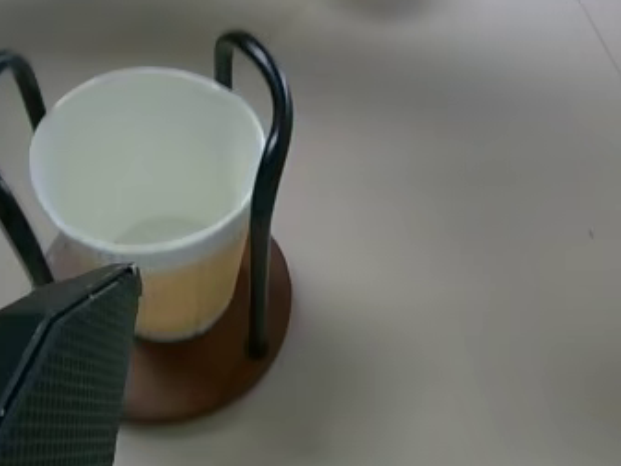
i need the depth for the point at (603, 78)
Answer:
Roughly 407 mm from the viewpoint.
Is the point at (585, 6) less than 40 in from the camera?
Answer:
Yes
